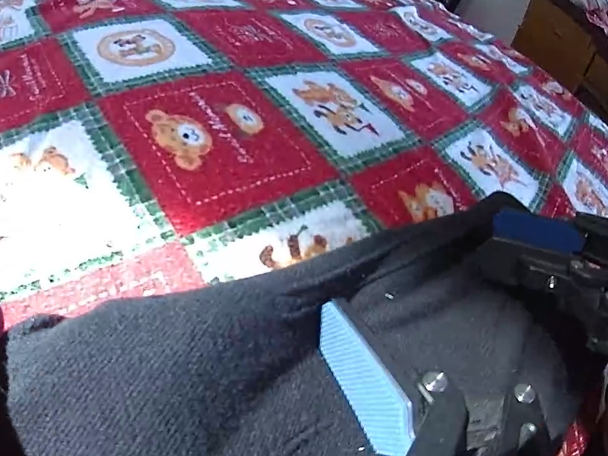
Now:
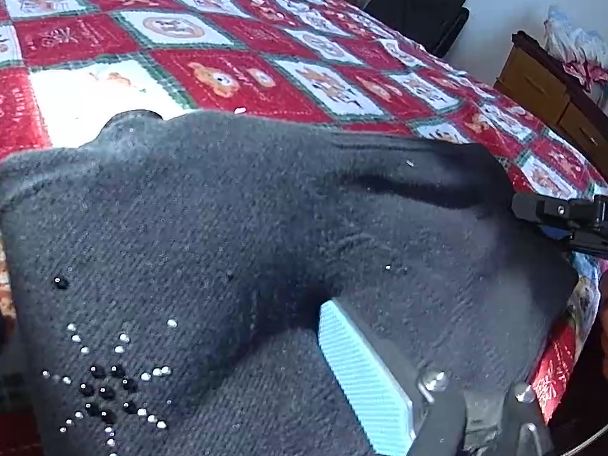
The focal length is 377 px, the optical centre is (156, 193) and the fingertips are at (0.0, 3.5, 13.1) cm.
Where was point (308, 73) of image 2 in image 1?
[310, 90]
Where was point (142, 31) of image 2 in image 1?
[94, 62]
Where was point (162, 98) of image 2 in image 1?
[105, 187]
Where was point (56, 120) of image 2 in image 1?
out of view
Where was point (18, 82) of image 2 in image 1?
out of view
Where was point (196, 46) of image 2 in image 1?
[160, 77]
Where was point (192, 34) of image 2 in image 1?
[158, 56]
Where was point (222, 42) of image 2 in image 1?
[197, 62]
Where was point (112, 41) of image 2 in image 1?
[54, 88]
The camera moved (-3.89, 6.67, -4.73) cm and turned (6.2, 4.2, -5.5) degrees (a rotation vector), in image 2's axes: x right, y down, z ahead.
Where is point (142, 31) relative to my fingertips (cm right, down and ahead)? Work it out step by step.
In image 1: (94, 62)
Lens distortion: too large to triangulate
Depth by eye: about 28.7 cm
Right of the camera: about -1.2 cm
Down from the camera: about -13.2 cm
Offset = (right, down, depth) - fingertips = (-1.2, -13.2, 28.7) - (0.0, 3.5, 13.1) = (-1.2, -16.7, 15.6) cm
Would closing now pinch that exact spot? no
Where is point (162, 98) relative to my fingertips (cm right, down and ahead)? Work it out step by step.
In image 1: (105, 187)
Lens distortion: small
Corrected for the turn = (105, 187) rotated by (-6.2, -4.2, 5.5) degrees = (75, 222)
Disparity in y = 222 - 98 = 124 px
Pixels from centre = 222 - 193 = 29 px
Depth = (focal length * move down - pixels from centre * move ahead) / disparity = (377 * 6.67 - 29 * (-4.73)) / 124 = (2514.59 - (-137.17)) / 124 = 2651.76 / 124 = 21.4 cm
Right of the camera = (x - centre x) * depth / focal length = (162 - 156) * 21.4 / 377 = 0.3 cm
Down from the camera = (y - centre y) * depth / focal length = (98 - 193) * 21.4 / 377 = -5.4 cm
Offset = (right, down, depth) - fingertips = (0.3, -5.4, 21.4) - (0.0, 3.5, 13.1) = (0.3, -8.9, 8.3) cm
Would closing now pinch that exact spot? no
